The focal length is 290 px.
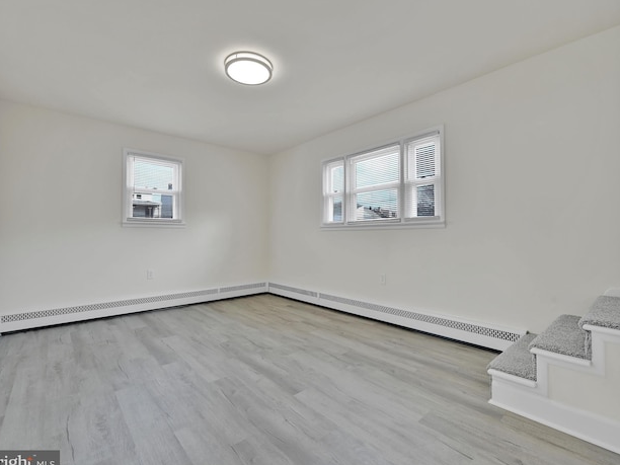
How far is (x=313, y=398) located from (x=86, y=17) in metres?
3.07

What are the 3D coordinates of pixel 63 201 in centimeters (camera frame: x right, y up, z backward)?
(-308, 39, -354)

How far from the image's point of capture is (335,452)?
145cm

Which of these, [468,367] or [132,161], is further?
[132,161]

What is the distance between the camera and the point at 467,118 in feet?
9.59

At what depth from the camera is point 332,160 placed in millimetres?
4349

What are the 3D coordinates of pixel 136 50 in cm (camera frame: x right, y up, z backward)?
(-144, 150, -236)

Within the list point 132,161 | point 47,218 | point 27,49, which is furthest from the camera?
point 132,161

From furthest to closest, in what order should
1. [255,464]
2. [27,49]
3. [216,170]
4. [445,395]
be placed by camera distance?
1. [216,170]
2. [27,49]
3. [445,395]
4. [255,464]

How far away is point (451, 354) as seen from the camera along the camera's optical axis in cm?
264

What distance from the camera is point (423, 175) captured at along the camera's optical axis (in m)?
3.32

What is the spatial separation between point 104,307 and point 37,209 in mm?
1427

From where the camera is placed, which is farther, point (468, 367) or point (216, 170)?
point (216, 170)

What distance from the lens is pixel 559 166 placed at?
240cm

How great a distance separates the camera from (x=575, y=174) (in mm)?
2331

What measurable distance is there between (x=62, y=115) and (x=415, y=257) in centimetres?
464

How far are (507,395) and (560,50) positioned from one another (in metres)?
2.71

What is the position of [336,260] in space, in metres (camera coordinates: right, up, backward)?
(0.39, -0.42, -4.24)

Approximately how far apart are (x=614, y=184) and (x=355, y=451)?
2.60m

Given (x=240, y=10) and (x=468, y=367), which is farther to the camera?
(x=468, y=367)

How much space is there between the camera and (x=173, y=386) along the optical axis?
205 centimetres

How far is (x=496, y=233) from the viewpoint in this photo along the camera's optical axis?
2730mm

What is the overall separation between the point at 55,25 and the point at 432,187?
3.58 metres
